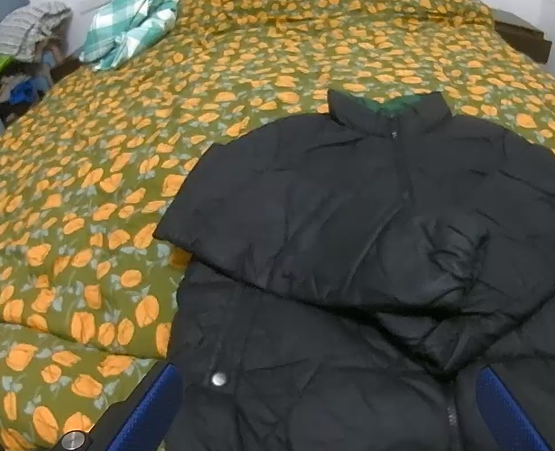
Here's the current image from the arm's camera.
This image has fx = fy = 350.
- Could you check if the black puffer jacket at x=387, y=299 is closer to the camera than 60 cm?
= yes
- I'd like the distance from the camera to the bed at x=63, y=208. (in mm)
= 514
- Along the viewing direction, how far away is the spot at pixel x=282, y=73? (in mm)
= 775
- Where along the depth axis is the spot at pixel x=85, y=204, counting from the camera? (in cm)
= 51.2
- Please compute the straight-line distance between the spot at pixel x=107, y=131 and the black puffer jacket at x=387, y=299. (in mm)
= 682
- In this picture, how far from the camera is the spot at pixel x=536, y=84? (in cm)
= 64.2
